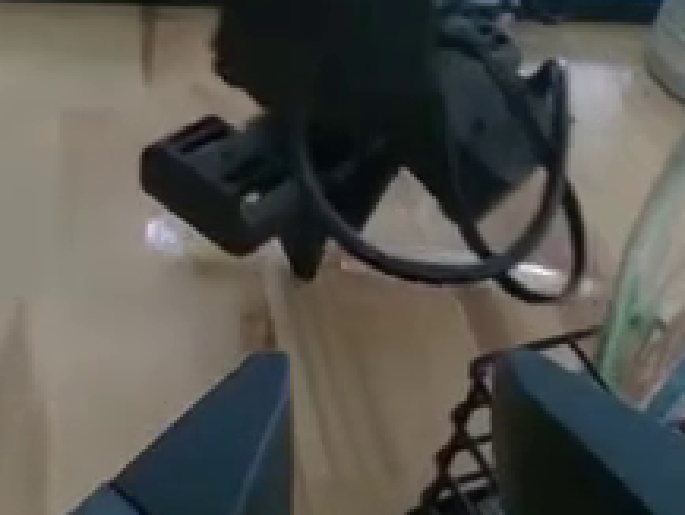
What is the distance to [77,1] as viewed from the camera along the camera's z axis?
0.587 metres

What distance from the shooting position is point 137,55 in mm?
560

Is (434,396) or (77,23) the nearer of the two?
(434,396)

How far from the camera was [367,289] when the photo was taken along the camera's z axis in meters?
0.462

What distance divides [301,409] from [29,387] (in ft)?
0.346

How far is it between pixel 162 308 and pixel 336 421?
3.50 inches

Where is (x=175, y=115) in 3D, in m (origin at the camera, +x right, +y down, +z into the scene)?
(-0.087, -0.074, 0.527)

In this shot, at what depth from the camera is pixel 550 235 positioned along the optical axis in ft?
1.673

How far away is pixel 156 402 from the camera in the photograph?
0.396 metres

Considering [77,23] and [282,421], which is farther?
[77,23]

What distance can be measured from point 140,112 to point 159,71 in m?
0.039

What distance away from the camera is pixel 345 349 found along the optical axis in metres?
0.433

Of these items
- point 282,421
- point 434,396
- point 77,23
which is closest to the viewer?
point 282,421

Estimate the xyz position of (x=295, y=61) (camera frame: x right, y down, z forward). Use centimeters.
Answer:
(-1.4, -5.8, 29.9)

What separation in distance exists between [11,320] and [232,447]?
355mm

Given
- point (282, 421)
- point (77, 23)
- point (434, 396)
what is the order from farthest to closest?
point (77, 23), point (434, 396), point (282, 421)

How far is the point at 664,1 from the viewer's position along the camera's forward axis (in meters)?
0.634

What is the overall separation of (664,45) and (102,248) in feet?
1.217

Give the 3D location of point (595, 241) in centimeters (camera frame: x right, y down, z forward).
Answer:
(12.5, -0.8, 51.5)

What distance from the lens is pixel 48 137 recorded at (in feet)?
1.632

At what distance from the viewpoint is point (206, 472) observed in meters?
0.076

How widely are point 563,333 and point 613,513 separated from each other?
39.4 cm
